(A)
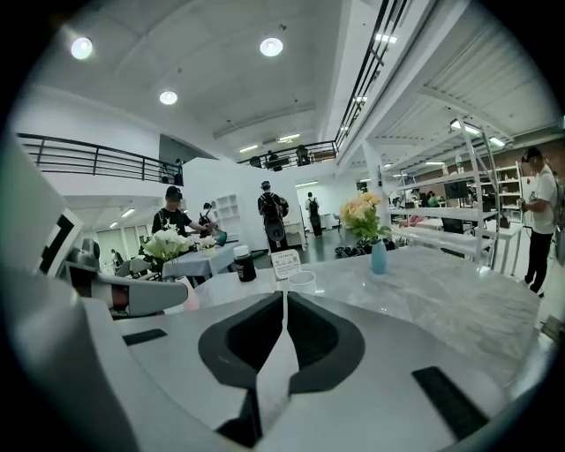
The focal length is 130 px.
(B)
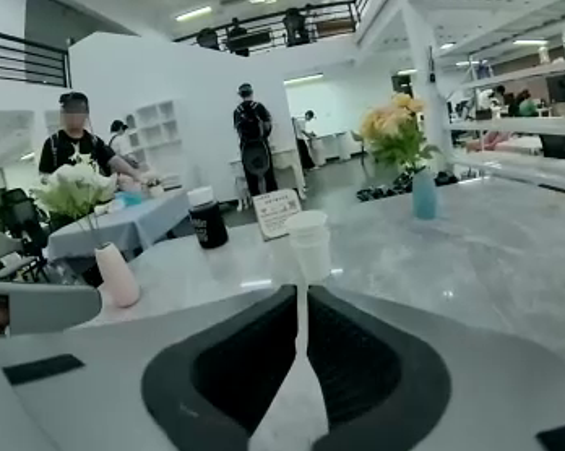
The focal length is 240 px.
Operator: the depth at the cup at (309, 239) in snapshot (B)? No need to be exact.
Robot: about 0.4 meters
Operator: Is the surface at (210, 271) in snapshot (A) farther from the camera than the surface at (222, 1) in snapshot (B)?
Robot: no
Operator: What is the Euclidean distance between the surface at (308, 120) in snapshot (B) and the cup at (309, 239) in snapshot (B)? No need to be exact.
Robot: about 5.2 meters
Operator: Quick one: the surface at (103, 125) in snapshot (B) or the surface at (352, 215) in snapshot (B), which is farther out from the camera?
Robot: the surface at (103, 125) in snapshot (B)
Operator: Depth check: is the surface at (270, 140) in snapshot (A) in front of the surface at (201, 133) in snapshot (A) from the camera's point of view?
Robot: no
